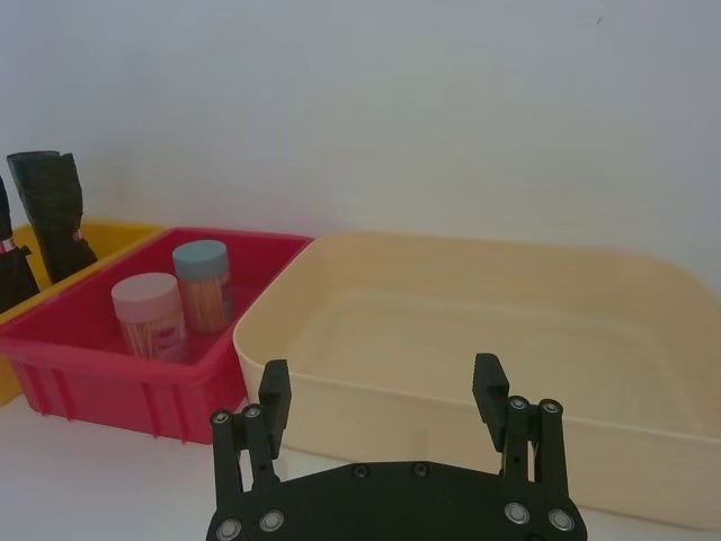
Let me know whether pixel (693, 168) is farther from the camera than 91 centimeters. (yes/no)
No
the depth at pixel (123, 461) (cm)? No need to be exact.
30 centimeters or so.
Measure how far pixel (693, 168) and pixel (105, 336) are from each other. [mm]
approx 554 millimeters
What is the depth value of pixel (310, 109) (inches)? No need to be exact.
Around 18 inches.
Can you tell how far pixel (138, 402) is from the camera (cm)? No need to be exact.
I'd say 31 centimeters.
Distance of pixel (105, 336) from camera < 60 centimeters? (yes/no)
Yes
